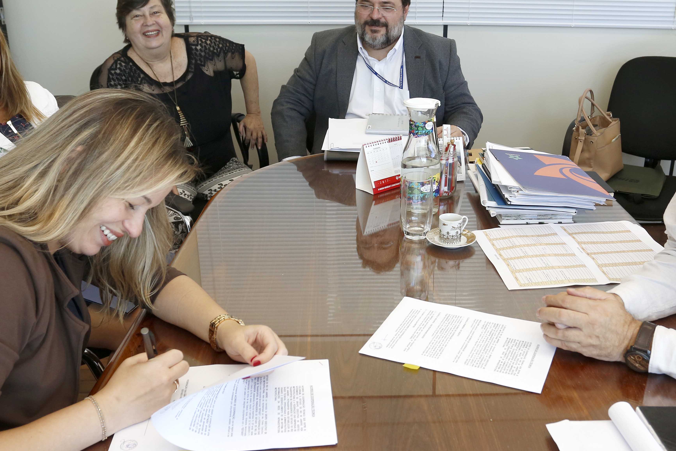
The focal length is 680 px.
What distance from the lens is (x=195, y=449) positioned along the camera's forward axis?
3.12ft

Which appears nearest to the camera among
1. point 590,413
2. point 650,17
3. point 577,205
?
point 590,413

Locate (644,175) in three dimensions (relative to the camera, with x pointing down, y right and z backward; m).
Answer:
(-0.23, 1.44, -3.09)

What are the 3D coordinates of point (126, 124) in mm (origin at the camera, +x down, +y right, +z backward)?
(-167, -349, -1151)

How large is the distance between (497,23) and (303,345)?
291 centimetres

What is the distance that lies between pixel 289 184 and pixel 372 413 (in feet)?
4.08

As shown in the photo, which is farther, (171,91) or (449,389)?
(171,91)

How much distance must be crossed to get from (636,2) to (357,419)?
3397mm

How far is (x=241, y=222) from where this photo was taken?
6.10ft

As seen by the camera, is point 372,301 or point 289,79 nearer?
point 372,301

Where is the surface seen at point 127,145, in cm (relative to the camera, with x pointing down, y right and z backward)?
(-13, -34, -114)

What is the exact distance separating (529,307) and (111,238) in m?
0.79

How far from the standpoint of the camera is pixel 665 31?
3646 millimetres

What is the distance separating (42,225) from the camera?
109 centimetres

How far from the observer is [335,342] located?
122 centimetres

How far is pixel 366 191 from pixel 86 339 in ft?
3.24

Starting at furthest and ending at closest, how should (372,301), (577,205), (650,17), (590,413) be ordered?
(650,17) → (577,205) → (372,301) → (590,413)

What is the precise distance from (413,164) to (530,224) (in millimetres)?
351

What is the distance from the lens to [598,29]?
12.0 ft

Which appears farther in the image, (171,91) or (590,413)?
(171,91)

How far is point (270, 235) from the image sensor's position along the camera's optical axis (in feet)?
5.73

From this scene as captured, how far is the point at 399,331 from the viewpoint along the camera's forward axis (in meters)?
1.24

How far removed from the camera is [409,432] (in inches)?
38.6
